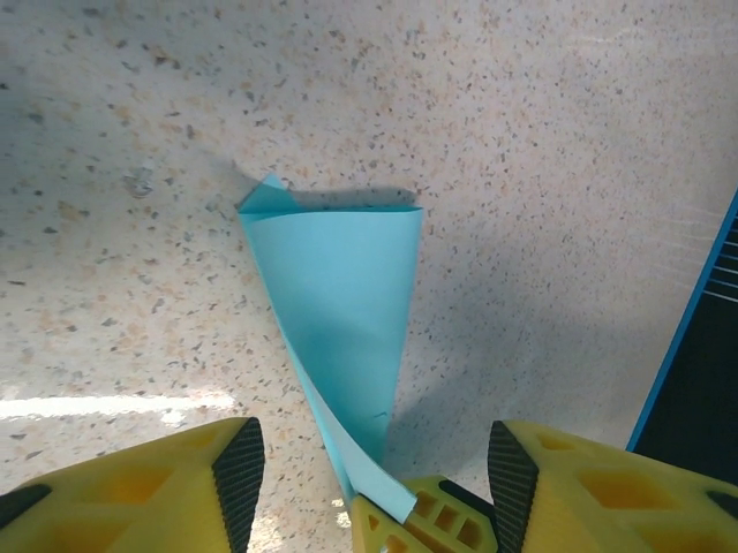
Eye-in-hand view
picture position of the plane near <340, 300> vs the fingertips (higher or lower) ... Higher.
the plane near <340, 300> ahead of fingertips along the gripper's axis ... 87 millimetres.
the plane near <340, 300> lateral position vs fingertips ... Left 14 millimetres.
